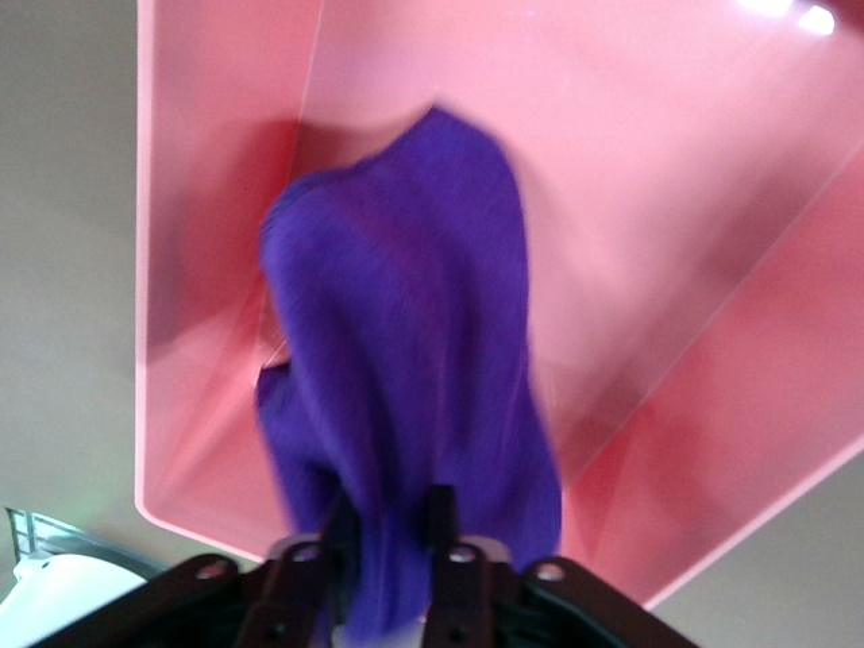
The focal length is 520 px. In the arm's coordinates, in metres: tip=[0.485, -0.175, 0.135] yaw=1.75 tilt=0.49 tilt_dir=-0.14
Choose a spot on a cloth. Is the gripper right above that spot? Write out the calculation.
Cloth: pixel (394, 253)
Spot straight below the gripper: (400, 516)
Gap right in the picture ≈ -0.007 m
Gap up in the picture ≈ 0.071 m
Picture right, in the arm's axes = (cos(yaw), sin(yaw)) = (cos(1.75), sin(1.75)) = (-0.178, 0.984)
Picture up, in the arm's axes = (-sin(yaw), cos(yaw)) = (-0.984, -0.178)
Move = gap right · picture right + gap up · picture up = -0.007 · (-0.178, 0.984) + 0.071 · (-0.984, -0.178) = (-0.069, -0.020) m
Goal = tip + move = (0.485, -0.175) + (-0.069, -0.020) = (0.416, -0.195) m
Distance to move = √((-0.069)² + (-0.020)²) = 0.072 m
Lined up (within 0.02 m)? 0.072 ≥ 0.02, so no
